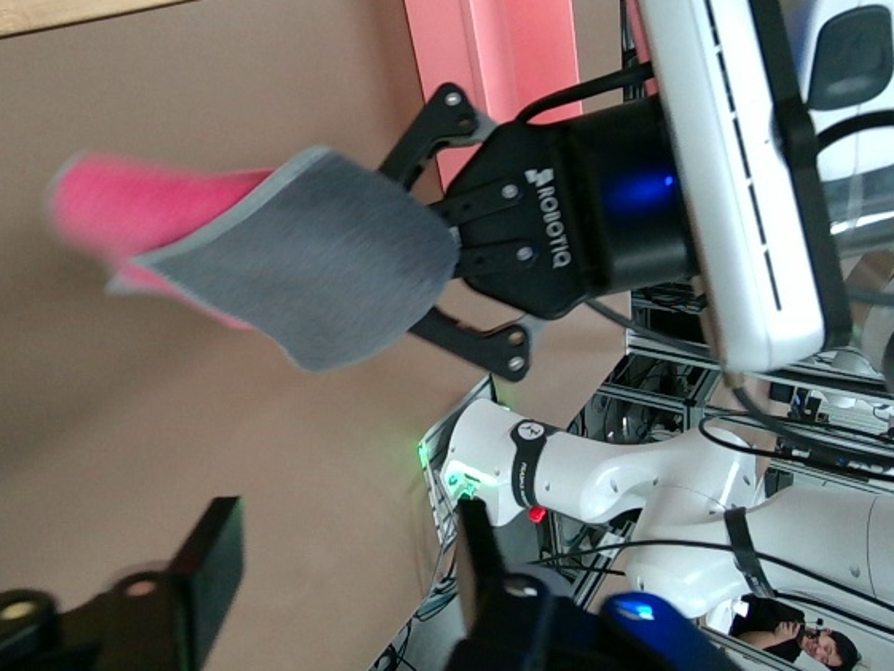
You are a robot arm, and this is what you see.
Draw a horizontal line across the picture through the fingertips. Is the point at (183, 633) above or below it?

Below

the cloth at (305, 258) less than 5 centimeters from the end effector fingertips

No

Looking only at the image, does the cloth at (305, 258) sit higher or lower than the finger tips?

Higher

